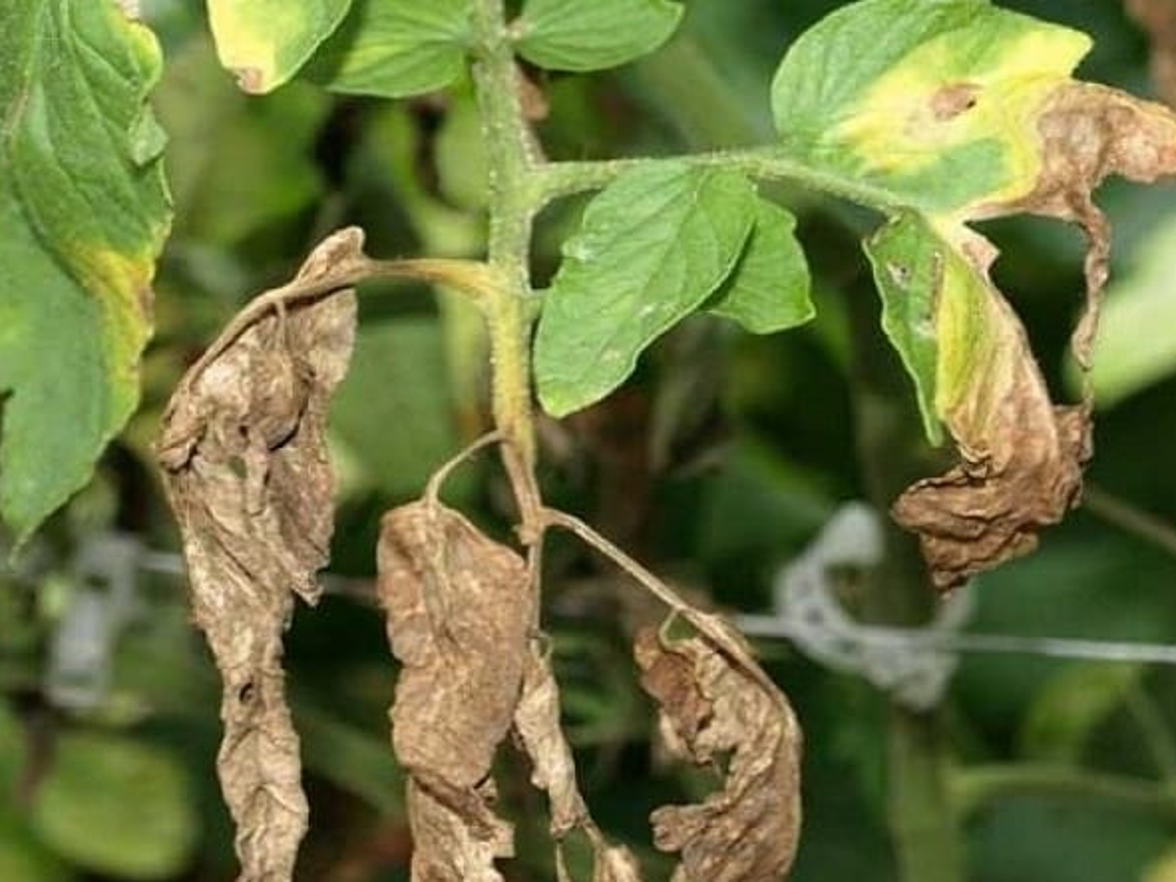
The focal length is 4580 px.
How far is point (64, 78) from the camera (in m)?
0.482
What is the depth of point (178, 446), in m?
0.465
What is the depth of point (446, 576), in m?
0.471
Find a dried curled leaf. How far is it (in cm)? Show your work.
Location: (991, 335)
Opposite edges: (936, 586), (1083, 84)
Size in pixels = sqrt((1083 - 936)^2 + (586 - 84)^2) = 523 px
Real size: about 5.4 cm
Depth = focal length * real size / size in pixels = 4580 * 5.4 / 523 = 47.3 cm
